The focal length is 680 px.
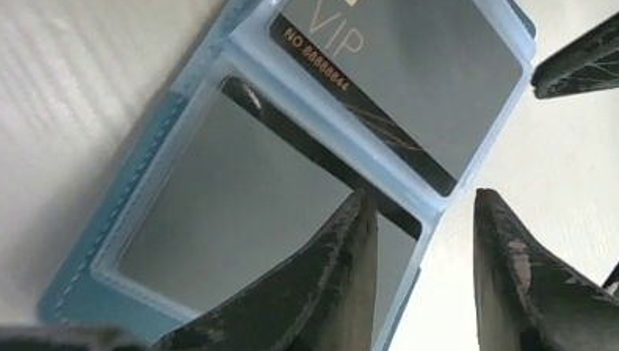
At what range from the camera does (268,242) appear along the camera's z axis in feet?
0.60

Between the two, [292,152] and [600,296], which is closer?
[600,296]

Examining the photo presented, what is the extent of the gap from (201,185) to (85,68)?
0.04 meters

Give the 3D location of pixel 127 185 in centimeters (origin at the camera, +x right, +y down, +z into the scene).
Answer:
(-3.9, 0.2, 16.2)

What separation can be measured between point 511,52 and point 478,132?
31 mm

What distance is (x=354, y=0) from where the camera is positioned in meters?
0.18

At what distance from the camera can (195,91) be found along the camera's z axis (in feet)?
0.55

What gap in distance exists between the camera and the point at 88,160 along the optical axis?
16.2 centimetres

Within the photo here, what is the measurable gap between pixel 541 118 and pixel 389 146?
0.308ft

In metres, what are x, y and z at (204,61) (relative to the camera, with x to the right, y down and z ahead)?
(-0.025, -0.028, 0.172)

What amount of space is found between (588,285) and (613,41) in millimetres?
89

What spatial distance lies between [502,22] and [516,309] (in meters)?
0.15

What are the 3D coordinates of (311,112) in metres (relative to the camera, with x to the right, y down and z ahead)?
(0.001, -0.017, 0.184)

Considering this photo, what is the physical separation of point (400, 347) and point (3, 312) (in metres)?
0.12

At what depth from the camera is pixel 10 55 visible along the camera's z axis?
0.492 feet

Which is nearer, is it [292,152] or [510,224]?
[510,224]

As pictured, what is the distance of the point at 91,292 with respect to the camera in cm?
15.7

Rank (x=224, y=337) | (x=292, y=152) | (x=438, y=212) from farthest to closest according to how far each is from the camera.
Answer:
(x=438, y=212) > (x=292, y=152) > (x=224, y=337)

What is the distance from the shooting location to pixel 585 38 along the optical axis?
159mm

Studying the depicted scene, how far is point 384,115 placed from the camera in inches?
7.70

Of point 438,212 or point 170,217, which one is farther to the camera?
point 438,212

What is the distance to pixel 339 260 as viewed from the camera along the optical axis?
0.337ft

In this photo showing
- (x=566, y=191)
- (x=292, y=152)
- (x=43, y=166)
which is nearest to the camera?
(x=43, y=166)
